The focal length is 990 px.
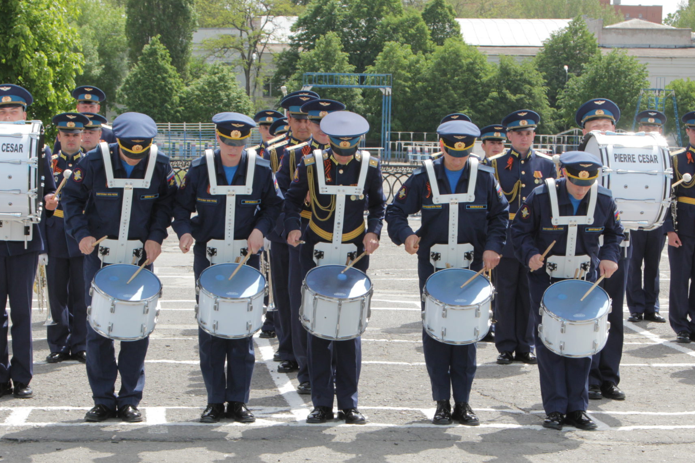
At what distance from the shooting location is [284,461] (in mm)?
6020

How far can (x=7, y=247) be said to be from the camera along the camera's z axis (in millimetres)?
7330

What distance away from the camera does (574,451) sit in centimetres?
646

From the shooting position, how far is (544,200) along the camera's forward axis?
732 cm

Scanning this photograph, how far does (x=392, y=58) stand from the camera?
56820mm

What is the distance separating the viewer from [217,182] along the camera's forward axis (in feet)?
22.4

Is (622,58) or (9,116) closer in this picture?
(9,116)

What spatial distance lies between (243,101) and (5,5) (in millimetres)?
27600

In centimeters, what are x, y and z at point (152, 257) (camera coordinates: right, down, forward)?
(-132, 17, 664)

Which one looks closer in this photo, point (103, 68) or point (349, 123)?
point (349, 123)

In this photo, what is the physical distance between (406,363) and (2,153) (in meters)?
4.03

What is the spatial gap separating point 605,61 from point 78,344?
170ft

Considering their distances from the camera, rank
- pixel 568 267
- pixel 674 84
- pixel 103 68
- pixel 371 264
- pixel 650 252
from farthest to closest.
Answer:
pixel 103 68 > pixel 674 84 > pixel 371 264 > pixel 650 252 > pixel 568 267

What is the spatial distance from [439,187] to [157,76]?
4769 centimetres

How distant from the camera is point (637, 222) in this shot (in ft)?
27.1

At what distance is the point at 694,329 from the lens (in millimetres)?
10690

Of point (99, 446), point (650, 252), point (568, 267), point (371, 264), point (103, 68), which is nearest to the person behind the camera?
point (99, 446)

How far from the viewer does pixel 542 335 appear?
7.01 m

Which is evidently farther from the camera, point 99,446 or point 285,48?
point 285,48

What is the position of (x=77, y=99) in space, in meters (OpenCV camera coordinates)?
(-2.72, -1.34, 9.86)

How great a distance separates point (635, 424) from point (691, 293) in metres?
4.02

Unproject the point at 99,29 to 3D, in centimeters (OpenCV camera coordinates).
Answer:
(-1756, -1434, 6939)

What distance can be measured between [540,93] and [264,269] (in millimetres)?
48201
